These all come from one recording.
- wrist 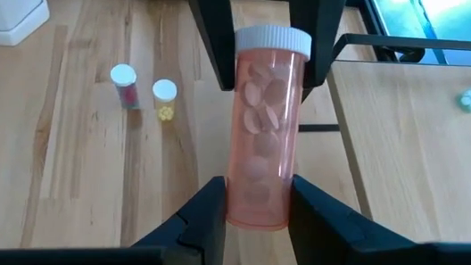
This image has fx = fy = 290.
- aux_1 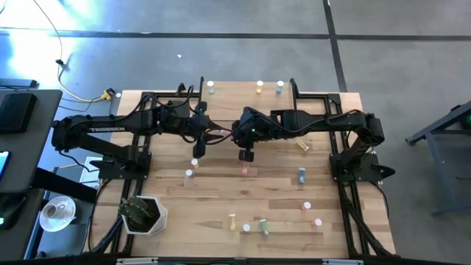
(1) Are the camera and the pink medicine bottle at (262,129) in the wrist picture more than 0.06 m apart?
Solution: Yep.
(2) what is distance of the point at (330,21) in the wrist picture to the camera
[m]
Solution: 0.110 m.
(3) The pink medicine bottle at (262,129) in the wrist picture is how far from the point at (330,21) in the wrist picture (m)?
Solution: 0.049 m.
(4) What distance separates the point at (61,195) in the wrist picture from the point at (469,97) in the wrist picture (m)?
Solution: 0.436 m.
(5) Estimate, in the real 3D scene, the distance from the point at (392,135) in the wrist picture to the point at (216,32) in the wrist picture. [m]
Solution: 0.207 m.
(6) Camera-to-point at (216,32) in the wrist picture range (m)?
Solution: 0.121 m.
